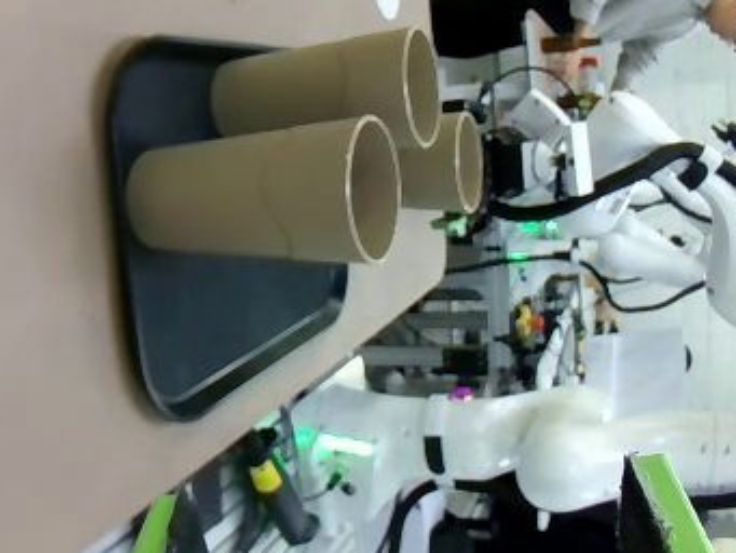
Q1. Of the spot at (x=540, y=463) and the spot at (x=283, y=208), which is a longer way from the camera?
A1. the spot at (x=540, y=463)

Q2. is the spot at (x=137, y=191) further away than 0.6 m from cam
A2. no

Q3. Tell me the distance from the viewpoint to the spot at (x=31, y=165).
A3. around 0.410 m

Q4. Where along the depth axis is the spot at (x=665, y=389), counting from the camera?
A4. around 2.613 m

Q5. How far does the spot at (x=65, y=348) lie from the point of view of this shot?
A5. around 0.442 m

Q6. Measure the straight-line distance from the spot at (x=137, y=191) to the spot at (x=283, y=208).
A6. around 0.111 m

